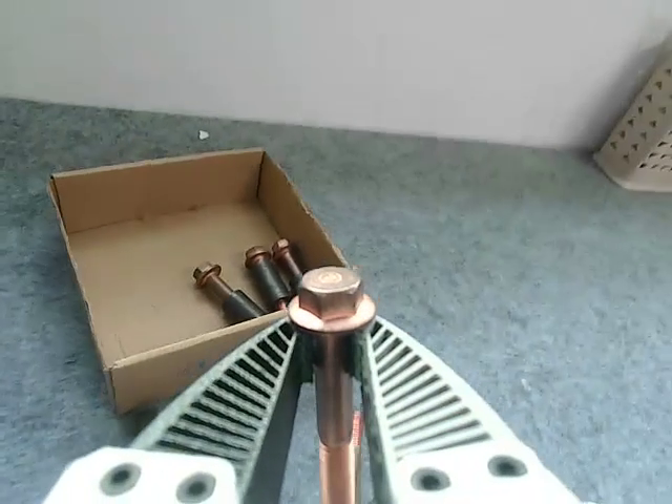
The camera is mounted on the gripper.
What depth does the camera see the bolt at (x=333, y=357) at? Tell me briefly.
11.2 centimeters from the camera.
Estimate, in the real 3D scene, the distance from the bolt at (x=333, y=357) to the spot at pixel (x=637, y=23). Tell me briefly.
Estimated: 55.3 centimeters.
The spot at pixel (x=637, y=23) is it farther from camera than the spot at pixel (x=189, y=206)? (Y/N)
Y.
How much greater is the camera distance to the spot at pixel (x=613, y=79) than to the spot at pixel (x=67, y=187)? Tell me briefly.
Estimated 23.6 centimeters.
Checking: how far is the spot at pixel (x=349, y=198) from my camera right now? Tell me briefly.
Depth: 43.7 centimeters.
